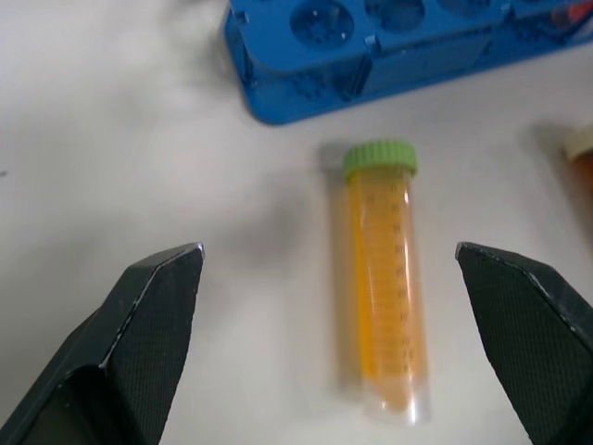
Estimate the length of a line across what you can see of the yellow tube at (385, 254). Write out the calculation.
True size ≈ 11.6 cm
Edges: (379, 141), (394, 413)
Apparent size = √((394 − 379)² + (413 − 141)²) = 272 px
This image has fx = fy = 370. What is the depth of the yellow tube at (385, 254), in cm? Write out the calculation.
Depth = focal length × true size ÷ apparent size = 370 × 11.6 ÷ 272 = 15.8 cm
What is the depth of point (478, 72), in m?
0.211
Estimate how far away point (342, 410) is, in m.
0.161
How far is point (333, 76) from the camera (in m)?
0.188
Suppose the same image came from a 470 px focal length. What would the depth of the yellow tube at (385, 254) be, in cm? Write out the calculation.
Depth = focal length × true size ÷ apparent size = 470 × 11.6 ÷ 272 = 20.0 cm
